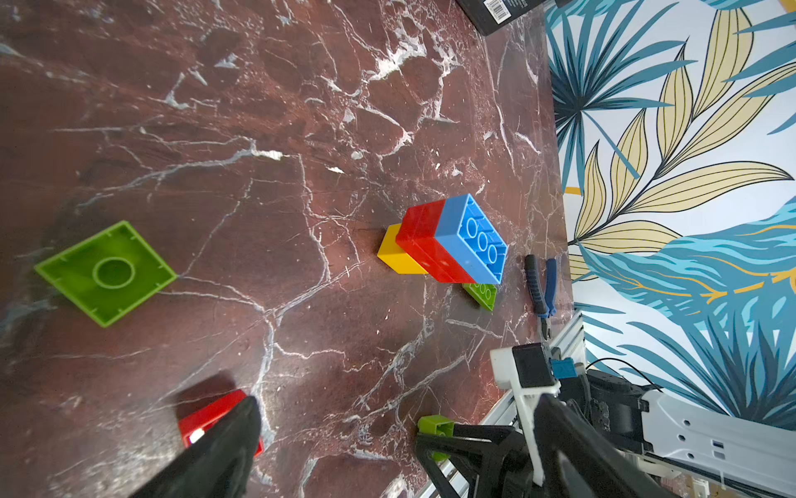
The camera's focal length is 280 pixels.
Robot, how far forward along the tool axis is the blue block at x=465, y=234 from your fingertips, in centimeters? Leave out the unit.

10.9

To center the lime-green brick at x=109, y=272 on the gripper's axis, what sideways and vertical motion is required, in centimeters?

left: 13.0, up: 2.3

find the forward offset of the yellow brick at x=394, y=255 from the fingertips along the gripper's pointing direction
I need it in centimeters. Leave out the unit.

15.1

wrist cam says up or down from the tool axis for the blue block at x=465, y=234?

up

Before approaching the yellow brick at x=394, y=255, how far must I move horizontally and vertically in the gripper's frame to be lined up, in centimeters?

left: 0.3, down: 2.6

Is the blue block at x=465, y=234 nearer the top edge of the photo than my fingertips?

yes

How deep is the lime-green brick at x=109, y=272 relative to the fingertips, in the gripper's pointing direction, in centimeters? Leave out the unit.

4.5

